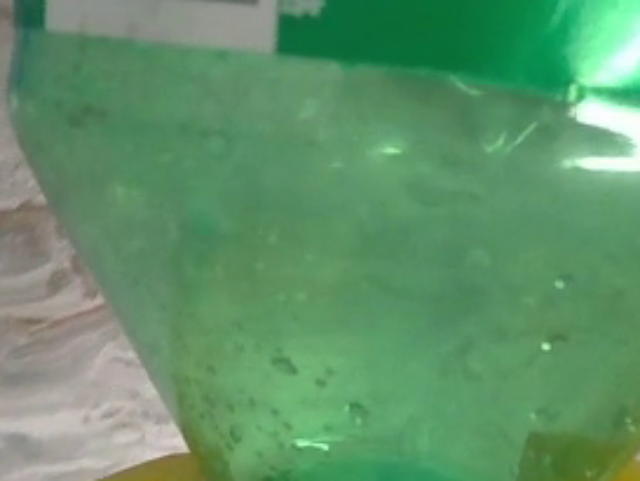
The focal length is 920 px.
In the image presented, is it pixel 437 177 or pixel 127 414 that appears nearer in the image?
pixel 437 177

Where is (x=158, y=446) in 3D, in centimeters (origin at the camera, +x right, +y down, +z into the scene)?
(-5.1, 6.5, 30.1)

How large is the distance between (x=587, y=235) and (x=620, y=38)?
0.01 m

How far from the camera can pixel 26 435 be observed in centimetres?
28.4

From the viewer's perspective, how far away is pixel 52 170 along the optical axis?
0.07 metres

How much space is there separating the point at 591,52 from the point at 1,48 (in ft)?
1.06

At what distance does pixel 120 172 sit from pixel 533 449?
3.3 cm

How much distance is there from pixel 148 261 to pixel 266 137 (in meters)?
0.01

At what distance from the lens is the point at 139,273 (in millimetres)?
63

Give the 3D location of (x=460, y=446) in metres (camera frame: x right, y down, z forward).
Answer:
(0.009, 0.013, 0.061)

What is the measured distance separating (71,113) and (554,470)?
41 millimetres

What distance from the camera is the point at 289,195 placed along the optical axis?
0.05 m

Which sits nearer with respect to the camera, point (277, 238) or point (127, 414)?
point (277, 238)

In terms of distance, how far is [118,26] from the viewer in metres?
0.06

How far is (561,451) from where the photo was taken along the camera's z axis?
0.06 m

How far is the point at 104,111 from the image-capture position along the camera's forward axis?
0.193 ft

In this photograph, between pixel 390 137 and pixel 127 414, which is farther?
pixel 127 414

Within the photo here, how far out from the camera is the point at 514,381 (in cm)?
5.9

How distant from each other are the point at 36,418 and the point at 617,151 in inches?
10.39

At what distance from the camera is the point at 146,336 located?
67mm

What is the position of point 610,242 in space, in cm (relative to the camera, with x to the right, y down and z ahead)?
(1.7, 0.0, 5.4)
